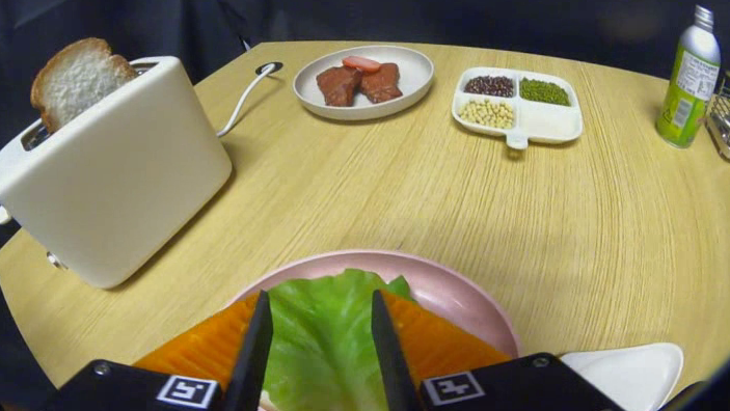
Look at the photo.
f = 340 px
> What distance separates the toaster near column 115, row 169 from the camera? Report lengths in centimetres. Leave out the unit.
21.6
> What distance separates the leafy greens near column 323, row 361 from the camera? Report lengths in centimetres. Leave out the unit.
16.5
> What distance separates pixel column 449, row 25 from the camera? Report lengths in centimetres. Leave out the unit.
59.5
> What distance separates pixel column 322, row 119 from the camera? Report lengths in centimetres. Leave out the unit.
41.3
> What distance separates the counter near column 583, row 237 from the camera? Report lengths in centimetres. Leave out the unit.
24.0
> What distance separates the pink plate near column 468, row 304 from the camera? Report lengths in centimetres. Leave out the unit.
20.9
